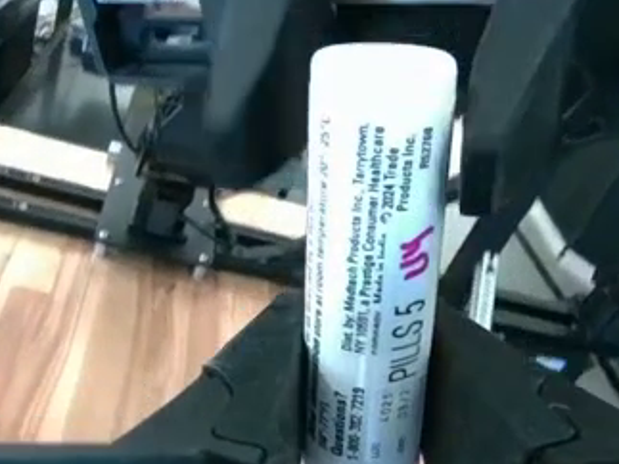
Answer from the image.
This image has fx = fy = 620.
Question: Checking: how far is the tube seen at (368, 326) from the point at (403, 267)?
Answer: 0.9 cm

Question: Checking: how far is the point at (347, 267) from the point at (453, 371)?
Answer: 1.9 cm

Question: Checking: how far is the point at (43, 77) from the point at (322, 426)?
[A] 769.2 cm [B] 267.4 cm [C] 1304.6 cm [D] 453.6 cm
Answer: B

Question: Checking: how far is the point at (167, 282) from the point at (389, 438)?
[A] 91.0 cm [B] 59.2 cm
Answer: B

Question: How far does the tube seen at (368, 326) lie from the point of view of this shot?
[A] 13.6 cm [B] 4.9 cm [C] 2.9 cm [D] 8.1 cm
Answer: D

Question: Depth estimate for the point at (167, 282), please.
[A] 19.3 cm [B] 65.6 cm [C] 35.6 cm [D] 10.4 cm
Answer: B

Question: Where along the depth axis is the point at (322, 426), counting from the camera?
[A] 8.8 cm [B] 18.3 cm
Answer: A

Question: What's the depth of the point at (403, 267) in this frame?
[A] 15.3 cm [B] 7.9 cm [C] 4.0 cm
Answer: B

